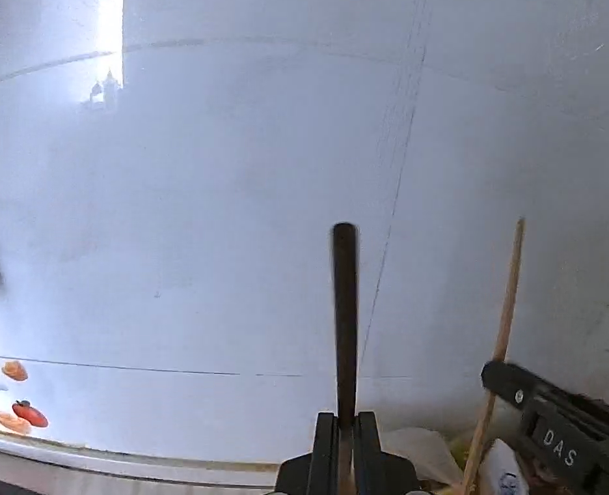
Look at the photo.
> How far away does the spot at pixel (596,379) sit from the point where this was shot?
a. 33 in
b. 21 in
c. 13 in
c
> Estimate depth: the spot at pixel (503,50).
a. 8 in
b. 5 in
a
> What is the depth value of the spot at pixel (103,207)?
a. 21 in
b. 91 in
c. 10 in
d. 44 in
c
